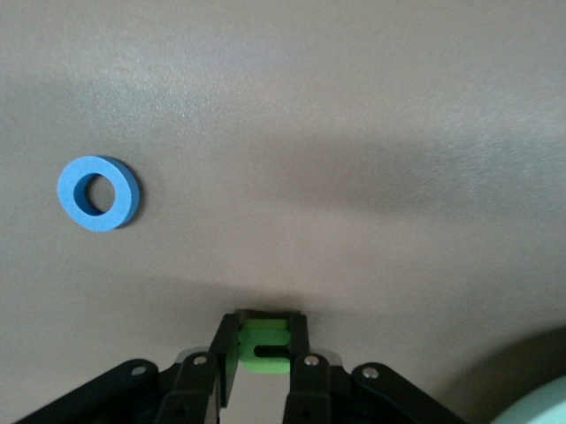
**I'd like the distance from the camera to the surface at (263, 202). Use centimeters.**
Approx. 14.7 centimeters

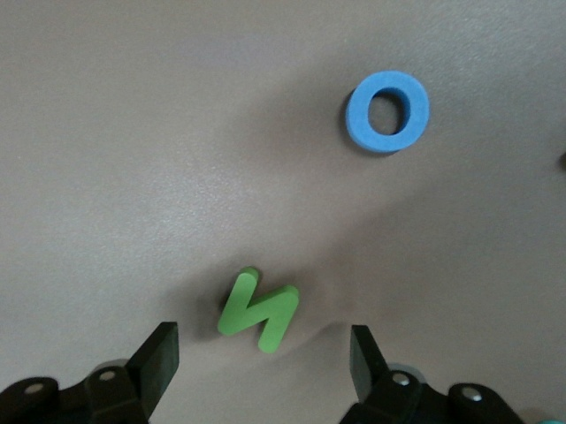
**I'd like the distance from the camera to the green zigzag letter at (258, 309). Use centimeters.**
Approx. 15.3 centimeters

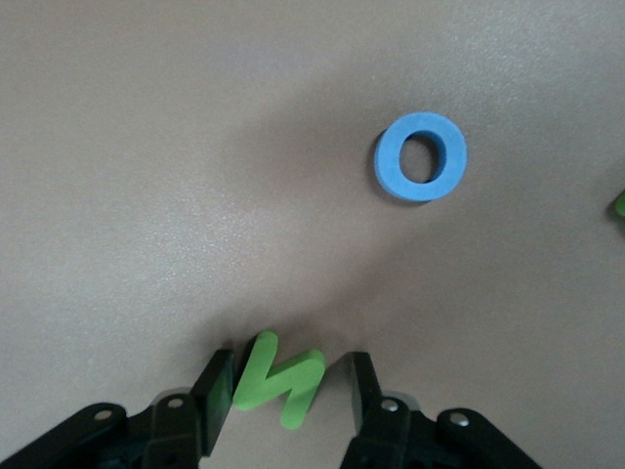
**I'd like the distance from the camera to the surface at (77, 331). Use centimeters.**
Approx. 15.2 centimeters

